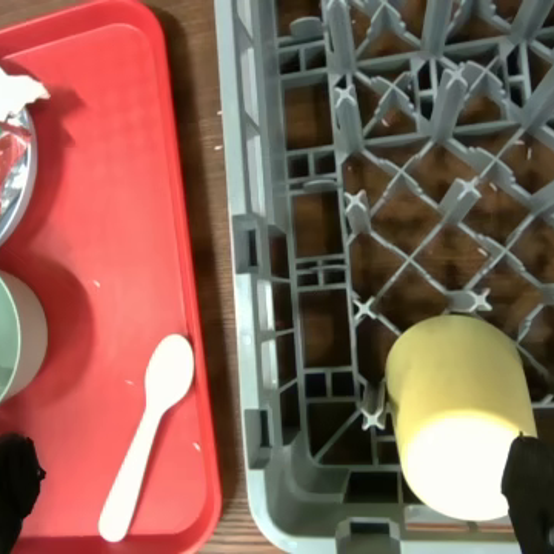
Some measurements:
**Point to a yellow cup. It may not be in the frame, in which case answer none.**
(456, 408)

